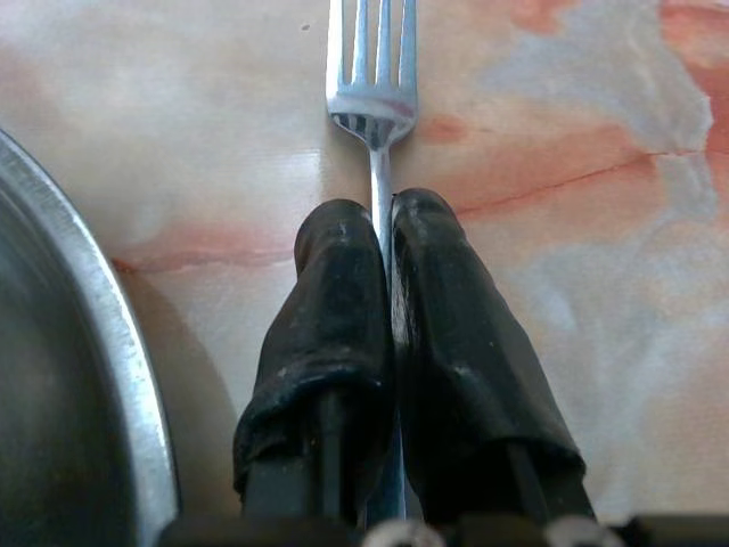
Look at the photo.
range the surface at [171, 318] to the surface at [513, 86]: 11 cm.
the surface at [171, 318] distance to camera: 10 cm.
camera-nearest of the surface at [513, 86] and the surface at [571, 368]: The surface at [571, 368].
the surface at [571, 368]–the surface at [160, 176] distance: 10 cm.
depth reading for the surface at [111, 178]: 11 cm.
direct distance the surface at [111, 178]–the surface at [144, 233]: 2 cm.
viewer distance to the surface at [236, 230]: 10 cm.
